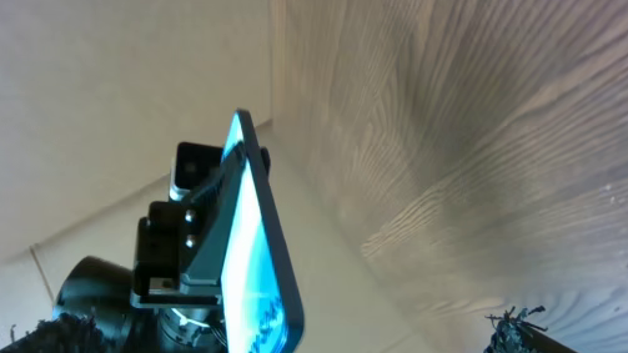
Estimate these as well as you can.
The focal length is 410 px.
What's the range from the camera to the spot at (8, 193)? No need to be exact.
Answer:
around 65 cm
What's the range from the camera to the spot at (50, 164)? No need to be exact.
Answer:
around 65 cm
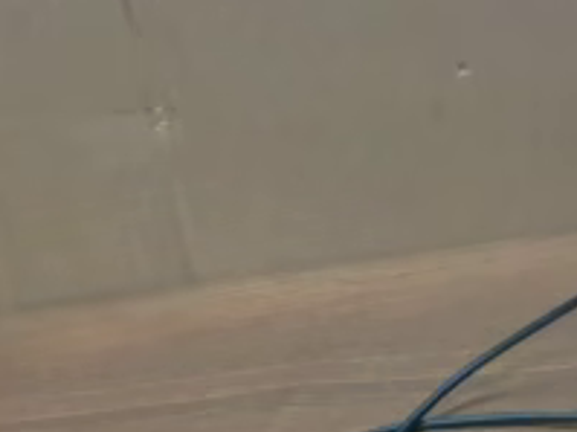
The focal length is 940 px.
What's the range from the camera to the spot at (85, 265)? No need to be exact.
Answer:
around 66 cm
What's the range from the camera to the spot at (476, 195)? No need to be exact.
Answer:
around 61 cm
